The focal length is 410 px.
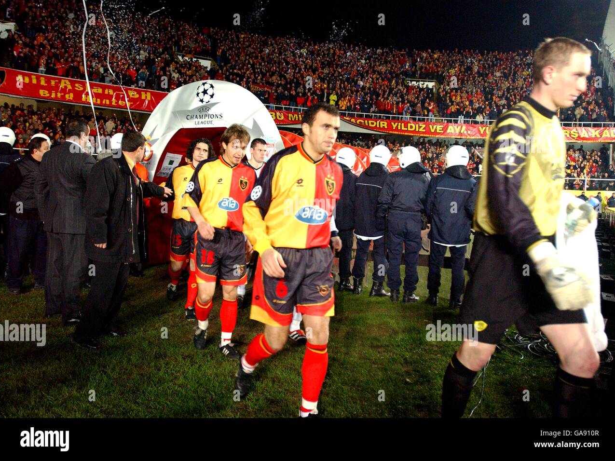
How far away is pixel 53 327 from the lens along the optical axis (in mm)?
4778

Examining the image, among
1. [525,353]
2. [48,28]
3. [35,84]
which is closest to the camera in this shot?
[525,353]

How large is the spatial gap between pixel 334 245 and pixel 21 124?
1656 centimetres

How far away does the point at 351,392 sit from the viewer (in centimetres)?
340

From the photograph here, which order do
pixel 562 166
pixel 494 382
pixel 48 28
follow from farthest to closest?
pixel 48 28 → pixel 494 382 → pixel 562 166

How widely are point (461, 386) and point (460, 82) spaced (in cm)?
3315

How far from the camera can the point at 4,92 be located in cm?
1457

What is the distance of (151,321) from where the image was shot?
5.03 meters

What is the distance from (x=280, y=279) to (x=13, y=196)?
5.35 meters

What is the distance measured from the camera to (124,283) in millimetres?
4444

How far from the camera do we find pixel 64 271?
4828 millimetres

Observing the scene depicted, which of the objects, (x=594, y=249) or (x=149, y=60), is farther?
(x=149, y=60)

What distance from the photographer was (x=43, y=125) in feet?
50.0

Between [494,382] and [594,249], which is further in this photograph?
[494,382]

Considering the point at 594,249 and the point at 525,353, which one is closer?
the point at 594,249

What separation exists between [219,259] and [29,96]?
15.3 m

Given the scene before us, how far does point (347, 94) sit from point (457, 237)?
80.1ft

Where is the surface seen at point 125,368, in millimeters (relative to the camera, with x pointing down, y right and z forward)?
(1258, -1655, 3759)

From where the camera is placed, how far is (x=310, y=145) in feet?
9.46

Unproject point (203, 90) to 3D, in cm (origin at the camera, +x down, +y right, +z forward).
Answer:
(-260, -192, 765)

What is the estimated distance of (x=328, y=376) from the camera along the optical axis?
12.1 ft

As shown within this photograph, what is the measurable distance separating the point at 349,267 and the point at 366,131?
21.4 metres

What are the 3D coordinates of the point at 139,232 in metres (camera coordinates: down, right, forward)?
(0.02, -1.93, 4.75)
